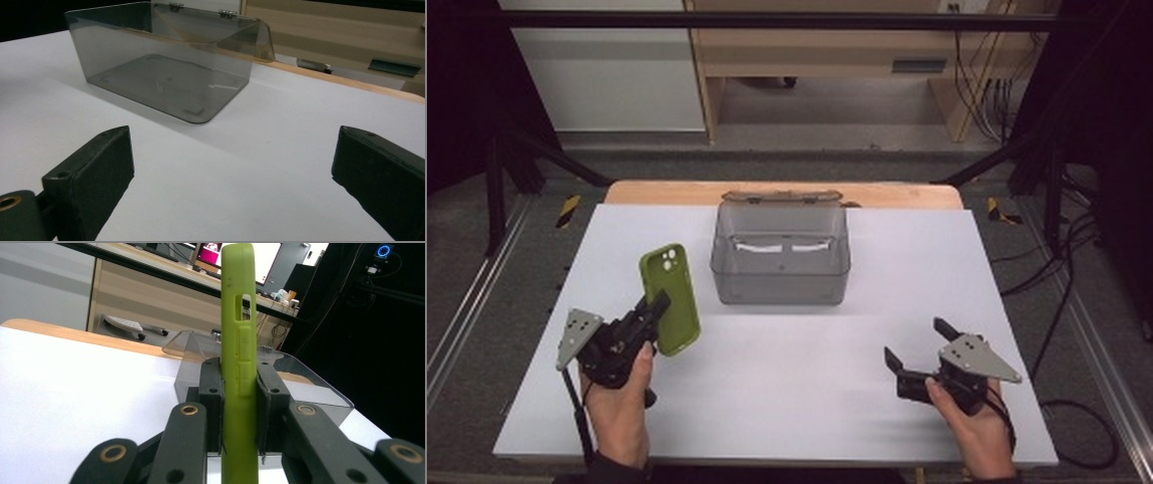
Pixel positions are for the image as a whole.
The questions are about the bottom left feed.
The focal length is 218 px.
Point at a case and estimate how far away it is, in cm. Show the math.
Pixel: (239, 363)
Edge pixels: (222, 363), (255, 363)
Size in pixels = 255 - 222 = 33 px
True size ≈ 1.4 cm
Depth = focal length × true size / size in pixels = 218 × 1.4 / 33 = 9.2 cm
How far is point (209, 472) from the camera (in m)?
0.24
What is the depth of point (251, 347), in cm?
9.0
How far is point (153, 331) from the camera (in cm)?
227.9
